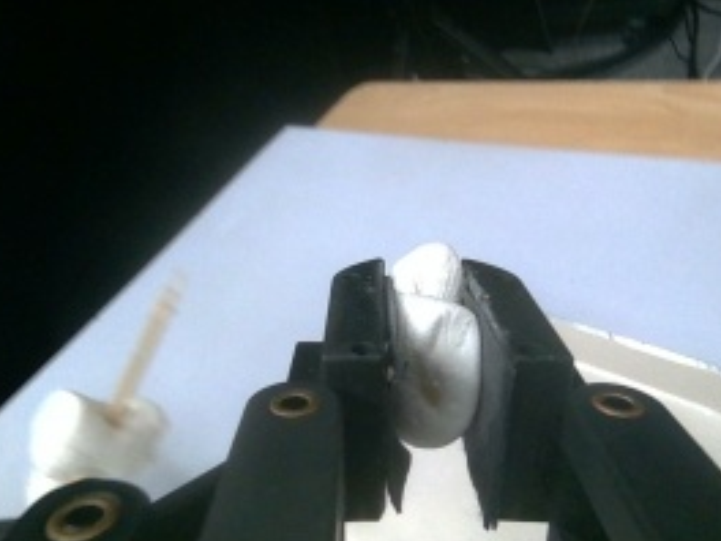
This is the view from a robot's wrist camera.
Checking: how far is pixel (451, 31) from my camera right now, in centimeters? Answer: 137.9
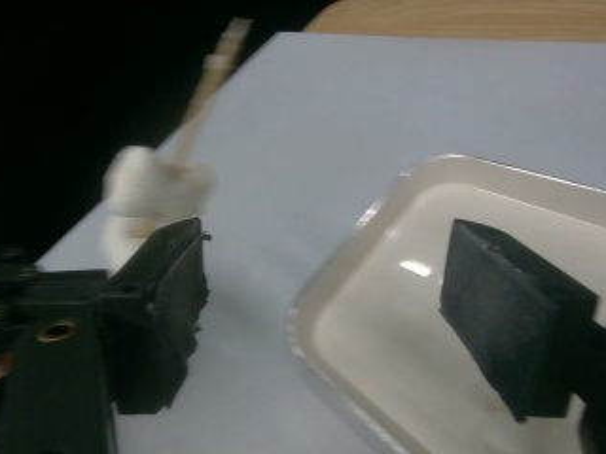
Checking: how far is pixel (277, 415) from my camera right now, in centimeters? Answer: 21.7
